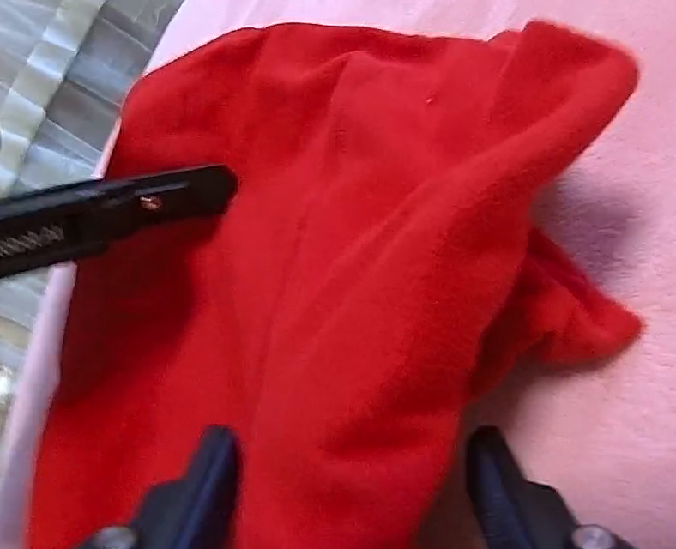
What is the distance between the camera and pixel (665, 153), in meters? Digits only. 0.14
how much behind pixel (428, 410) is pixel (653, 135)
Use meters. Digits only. 0.05
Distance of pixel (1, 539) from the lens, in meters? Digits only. 0.25
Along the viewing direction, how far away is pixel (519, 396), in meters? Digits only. 0.14
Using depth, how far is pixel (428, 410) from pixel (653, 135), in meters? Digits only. 0.12
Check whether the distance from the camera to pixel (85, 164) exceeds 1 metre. No.
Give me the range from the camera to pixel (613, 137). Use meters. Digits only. 0.15
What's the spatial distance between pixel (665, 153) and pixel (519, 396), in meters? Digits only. 0.09
